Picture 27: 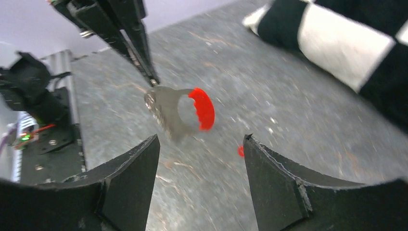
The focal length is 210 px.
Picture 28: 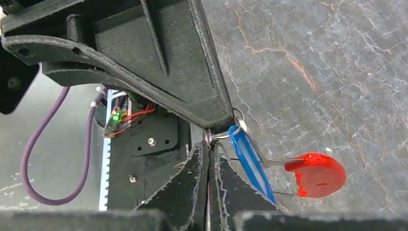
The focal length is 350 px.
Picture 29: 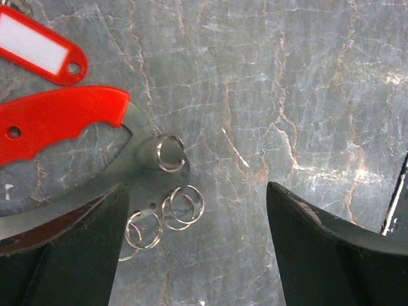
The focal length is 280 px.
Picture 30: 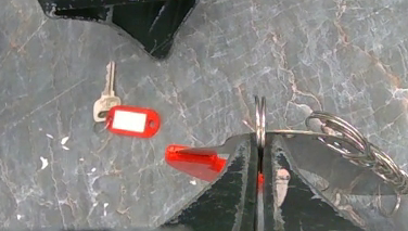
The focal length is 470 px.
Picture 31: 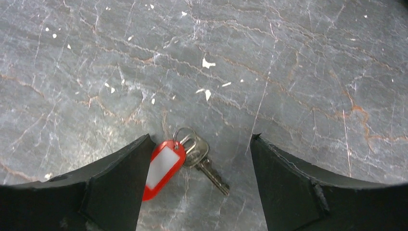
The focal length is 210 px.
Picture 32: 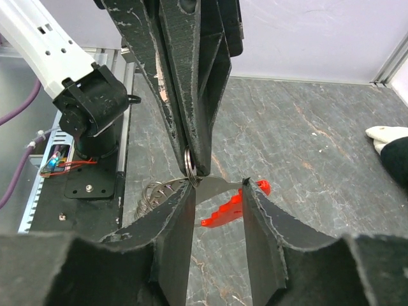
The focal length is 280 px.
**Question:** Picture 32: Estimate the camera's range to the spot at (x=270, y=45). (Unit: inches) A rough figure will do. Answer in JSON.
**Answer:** {"result_in": 28}

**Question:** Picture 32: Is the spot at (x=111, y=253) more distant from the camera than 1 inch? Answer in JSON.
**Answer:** {"result": true}

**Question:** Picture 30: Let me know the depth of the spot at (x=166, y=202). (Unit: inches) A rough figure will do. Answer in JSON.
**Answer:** {"result_in": 14}

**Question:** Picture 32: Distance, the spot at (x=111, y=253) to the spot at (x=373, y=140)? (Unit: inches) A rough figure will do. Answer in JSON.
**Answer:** {"result_in": 25}

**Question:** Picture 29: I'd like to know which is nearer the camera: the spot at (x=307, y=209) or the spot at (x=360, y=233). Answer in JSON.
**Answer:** {"result": "spot at (x=360, y=233)"}

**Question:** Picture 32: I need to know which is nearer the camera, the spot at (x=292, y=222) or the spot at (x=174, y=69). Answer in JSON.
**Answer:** {"result": "spot at (x=292, y=222)"}

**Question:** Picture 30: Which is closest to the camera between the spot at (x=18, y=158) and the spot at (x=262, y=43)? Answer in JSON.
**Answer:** {"result": "spot at (x=262, y=43)"}

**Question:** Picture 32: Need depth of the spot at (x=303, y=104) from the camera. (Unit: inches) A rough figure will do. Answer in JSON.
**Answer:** {"result_in": 25}

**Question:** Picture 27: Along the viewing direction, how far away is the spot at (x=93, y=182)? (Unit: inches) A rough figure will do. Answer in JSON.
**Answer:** {"result_in": 3}

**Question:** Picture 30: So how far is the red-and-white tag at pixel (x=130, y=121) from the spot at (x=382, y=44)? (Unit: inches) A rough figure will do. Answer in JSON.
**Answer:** {"result_in": 8}

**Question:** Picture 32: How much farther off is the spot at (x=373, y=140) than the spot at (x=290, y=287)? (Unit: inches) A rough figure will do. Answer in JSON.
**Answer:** {"result_in": 20}

